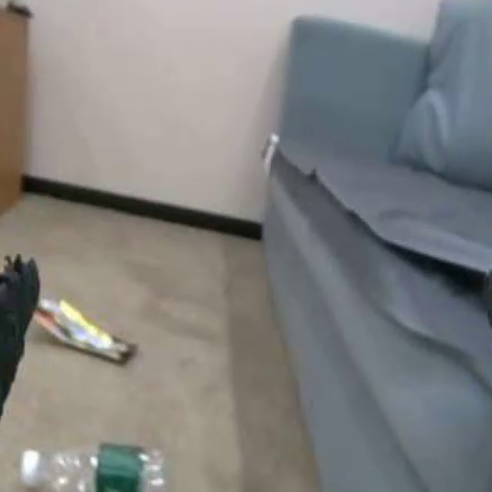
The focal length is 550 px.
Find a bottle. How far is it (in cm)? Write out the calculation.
Location: (97, 476)
Edges: (21, 482), (166, 482)
Apparent span = 166 - 21 = 145 px
Actual span ≈ 18.2 cm
Distance from the camera = focal length * actual span / apparent span = 550 * 18.2 / 145 = 69.0 cm
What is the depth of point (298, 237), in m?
1.053
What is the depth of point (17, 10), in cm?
164.9
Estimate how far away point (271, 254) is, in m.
1.519
